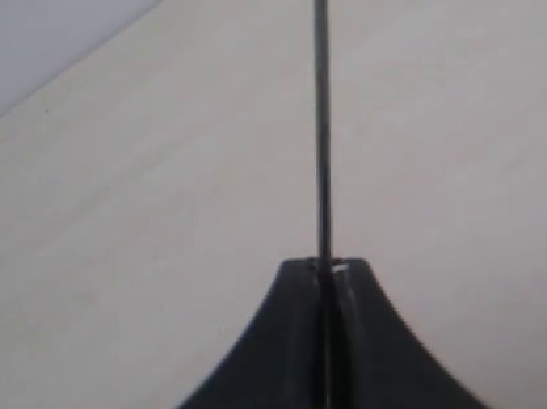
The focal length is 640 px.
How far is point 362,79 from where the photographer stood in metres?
0.308

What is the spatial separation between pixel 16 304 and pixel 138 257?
0.241 ft

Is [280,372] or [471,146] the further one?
[471,146]

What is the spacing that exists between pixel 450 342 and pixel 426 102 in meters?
0.106

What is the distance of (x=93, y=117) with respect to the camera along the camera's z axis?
0.378m

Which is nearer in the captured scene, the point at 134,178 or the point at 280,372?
the point at 280,372

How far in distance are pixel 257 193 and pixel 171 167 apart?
0.056m

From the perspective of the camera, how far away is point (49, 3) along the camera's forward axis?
0.365 meters

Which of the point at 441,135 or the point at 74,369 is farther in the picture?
the point at 74,369

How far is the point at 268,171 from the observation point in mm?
313

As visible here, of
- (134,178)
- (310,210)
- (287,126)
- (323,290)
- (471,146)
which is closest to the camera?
(323,290)

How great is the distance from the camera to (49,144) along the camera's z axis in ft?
1.265

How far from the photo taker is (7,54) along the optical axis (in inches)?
15.06

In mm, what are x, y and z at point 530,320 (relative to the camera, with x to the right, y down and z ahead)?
(95, 43, 240)

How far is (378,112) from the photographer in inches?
11.72

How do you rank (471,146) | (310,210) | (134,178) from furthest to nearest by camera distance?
(134,178) → (310,210) → (471,146)

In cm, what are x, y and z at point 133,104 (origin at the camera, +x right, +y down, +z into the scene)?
(-7.9, -5.7, 36.9)

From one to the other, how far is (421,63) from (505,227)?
0.089 metres

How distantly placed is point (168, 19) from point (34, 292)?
0.553ft

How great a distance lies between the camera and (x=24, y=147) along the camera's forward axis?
394 millimetres

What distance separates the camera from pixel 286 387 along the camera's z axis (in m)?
0.078

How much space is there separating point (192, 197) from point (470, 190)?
13.7cm

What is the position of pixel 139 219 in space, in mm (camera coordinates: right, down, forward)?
(-68, 7, 337)
